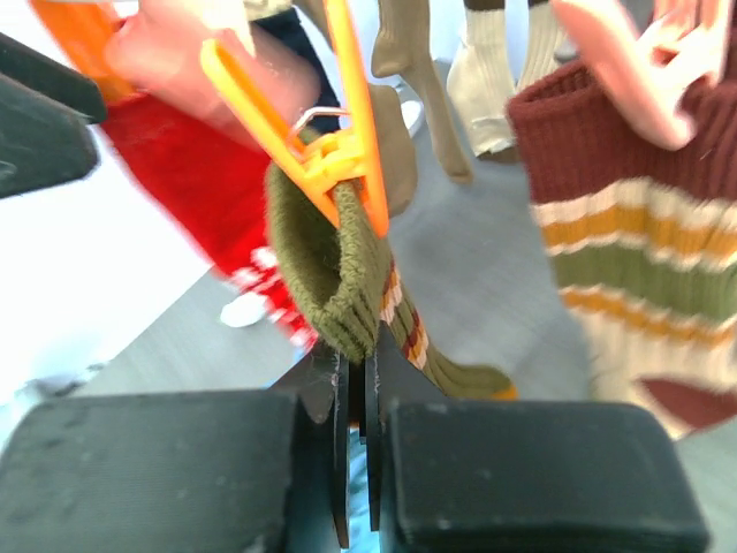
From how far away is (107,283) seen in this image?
60.1cm

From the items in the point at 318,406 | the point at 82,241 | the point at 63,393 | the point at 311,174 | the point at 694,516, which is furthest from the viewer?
the point at 63,393

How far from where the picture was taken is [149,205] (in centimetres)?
58.6

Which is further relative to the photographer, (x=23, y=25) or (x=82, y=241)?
(x=82, y=241)

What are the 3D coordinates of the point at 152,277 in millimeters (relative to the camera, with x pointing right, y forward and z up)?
(-310, 639, -2)

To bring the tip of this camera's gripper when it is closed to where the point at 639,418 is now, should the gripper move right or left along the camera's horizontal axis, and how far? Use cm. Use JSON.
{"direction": "right", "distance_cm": 2.3}

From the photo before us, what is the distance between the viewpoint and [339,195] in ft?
0.361

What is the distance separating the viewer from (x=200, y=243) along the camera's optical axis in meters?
0.223

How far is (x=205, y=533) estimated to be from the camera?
3.2 cm

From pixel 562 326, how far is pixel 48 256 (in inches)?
22.84

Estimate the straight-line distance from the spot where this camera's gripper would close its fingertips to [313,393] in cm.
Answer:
6.7

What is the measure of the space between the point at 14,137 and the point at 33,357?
0.647 m

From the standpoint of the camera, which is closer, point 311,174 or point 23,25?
point 311,174

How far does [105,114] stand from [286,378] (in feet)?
0.438

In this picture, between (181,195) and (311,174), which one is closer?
(311,174)

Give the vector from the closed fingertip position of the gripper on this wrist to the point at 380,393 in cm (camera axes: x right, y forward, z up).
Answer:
(0.5, -6.4, -0.4)

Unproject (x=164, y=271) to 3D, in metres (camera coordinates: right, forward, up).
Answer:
(-0.296, 0.645, 0.007)

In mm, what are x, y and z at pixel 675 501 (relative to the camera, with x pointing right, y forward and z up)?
(20, 30, -15)

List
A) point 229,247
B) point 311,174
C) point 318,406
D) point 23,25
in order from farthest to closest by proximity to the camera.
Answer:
point 23,25 > point 229,247 > point 311,174 > point 318,406

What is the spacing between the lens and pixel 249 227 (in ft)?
0.763

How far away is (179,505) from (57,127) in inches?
3.35

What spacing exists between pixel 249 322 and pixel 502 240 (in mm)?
297

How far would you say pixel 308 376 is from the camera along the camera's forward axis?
3.66 inches

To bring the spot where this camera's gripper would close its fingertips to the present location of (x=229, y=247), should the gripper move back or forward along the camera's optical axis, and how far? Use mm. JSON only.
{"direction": "forward", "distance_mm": 82}

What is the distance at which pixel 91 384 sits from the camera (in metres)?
0.565

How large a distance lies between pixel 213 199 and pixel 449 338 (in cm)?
28.9

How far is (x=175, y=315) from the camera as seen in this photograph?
57.8 cm
